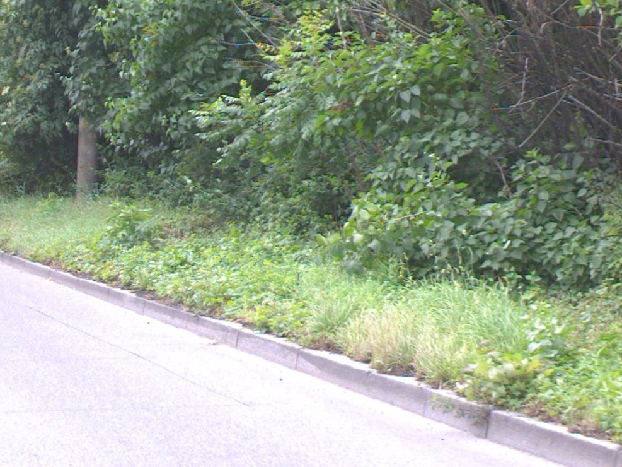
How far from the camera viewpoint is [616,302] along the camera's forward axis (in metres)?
14.2

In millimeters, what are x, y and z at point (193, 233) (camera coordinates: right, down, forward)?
(-1211, 6, 22148)

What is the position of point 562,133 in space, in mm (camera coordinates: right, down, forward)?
(1801, -713, 15532)

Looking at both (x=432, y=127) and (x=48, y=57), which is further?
(x=48, y=57)

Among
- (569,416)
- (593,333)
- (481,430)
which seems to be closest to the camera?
(569,416)

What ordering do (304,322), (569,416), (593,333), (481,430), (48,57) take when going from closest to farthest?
1. (569,416)
2. (481,430)
3. (593,333)
4. (304,322)
5. (48,57)

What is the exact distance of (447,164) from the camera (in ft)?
52.1

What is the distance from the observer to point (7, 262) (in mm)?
23718

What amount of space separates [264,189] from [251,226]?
0.40 meters

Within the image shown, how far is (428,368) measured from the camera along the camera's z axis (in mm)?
12086

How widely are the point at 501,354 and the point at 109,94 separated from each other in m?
14.4

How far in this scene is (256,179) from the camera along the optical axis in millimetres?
21444

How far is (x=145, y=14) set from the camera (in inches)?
845

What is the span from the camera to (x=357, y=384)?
12.9 m

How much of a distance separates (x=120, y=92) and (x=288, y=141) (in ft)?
23.7

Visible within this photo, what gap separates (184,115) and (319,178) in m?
3.67

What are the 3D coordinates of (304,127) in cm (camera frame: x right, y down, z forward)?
(-6, -87, 1777)

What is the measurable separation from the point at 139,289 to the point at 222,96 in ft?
9.46

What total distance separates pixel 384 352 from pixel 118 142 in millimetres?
14361

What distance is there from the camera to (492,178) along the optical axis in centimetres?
1596

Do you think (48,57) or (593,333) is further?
(48,57)

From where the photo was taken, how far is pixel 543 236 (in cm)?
1491

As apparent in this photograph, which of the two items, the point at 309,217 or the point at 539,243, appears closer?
the point at 539,243
